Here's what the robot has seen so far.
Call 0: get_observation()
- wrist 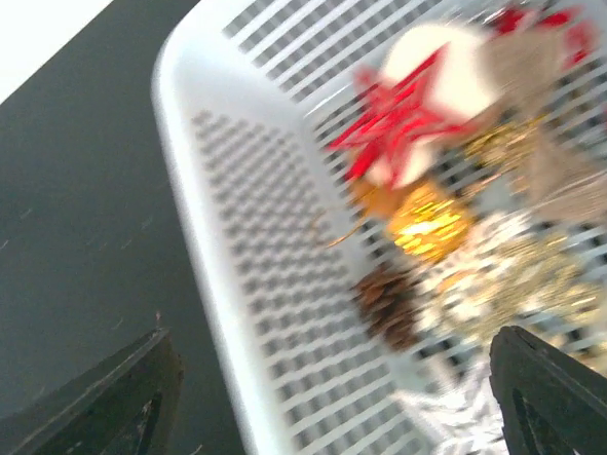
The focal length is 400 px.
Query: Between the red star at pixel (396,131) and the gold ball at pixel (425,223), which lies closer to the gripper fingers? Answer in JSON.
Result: {"answer": "gold ball"}
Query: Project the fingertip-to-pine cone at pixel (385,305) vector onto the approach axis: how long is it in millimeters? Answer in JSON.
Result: {"answer_mm": 113}
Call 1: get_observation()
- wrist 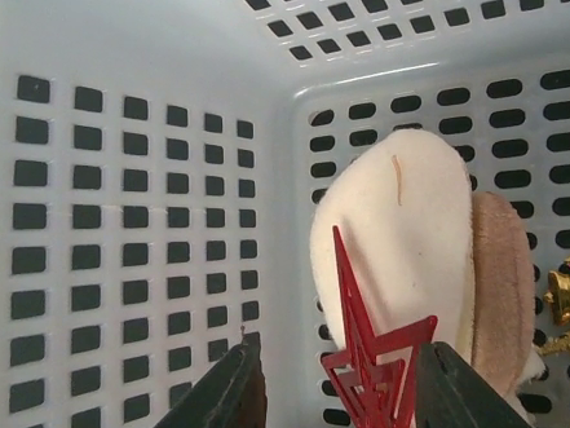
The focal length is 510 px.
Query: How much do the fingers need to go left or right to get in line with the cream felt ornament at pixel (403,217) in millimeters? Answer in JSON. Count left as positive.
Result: {"left_mm": -15}
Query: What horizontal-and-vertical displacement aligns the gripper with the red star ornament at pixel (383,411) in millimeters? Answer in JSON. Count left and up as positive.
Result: {"left_mm": -10, "up_mm": -25}
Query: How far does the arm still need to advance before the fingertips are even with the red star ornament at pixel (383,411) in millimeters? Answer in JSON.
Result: {"answer_mm": 12}
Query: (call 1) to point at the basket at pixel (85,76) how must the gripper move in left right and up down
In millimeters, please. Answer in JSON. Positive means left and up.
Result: {"left_mm": 67, "up_mm": 41}
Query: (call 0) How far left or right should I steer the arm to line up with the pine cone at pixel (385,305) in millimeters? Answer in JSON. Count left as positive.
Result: {"left_mm": -30}
